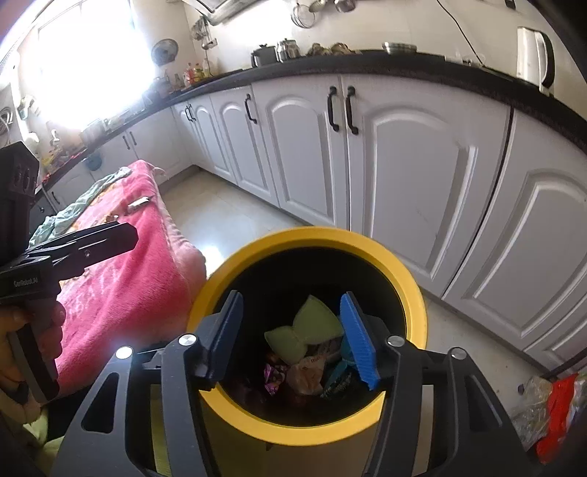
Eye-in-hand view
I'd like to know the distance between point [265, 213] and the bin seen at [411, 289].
approx 1057 millimetres
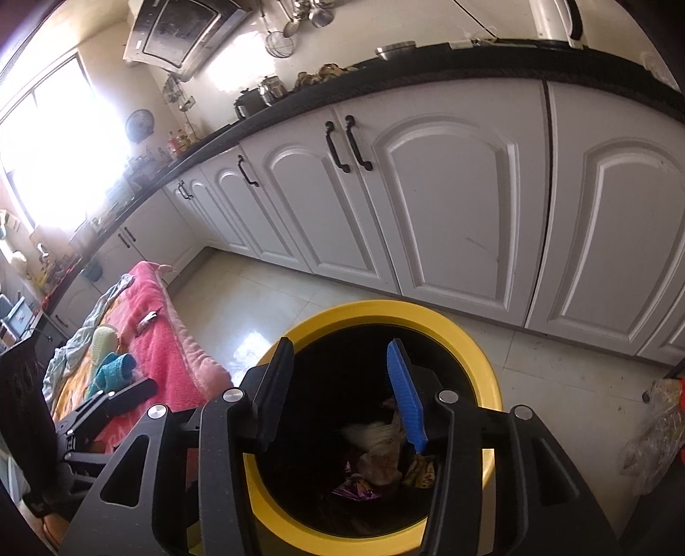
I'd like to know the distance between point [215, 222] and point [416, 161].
approx 1235 millimetres
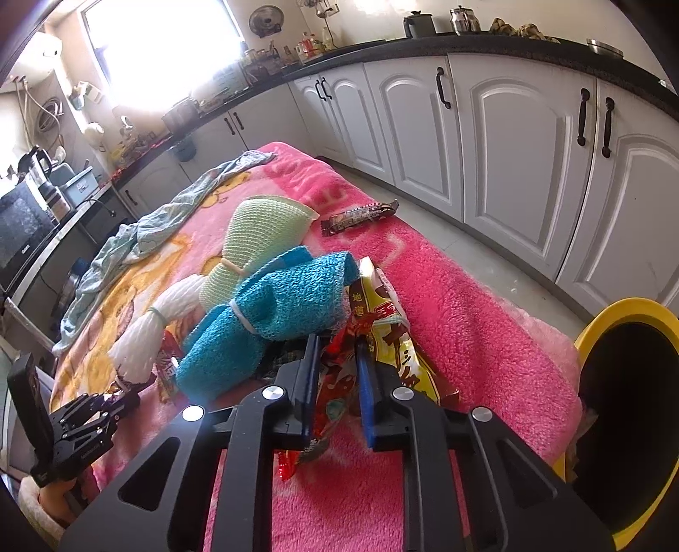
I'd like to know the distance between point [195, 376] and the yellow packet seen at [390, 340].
approx 140 millimetres
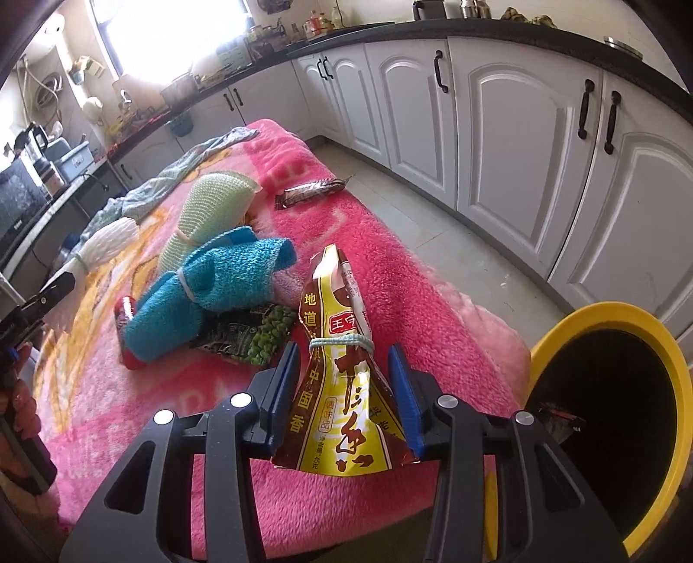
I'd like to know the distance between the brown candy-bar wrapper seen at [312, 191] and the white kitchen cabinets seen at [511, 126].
approx 529 millimetres
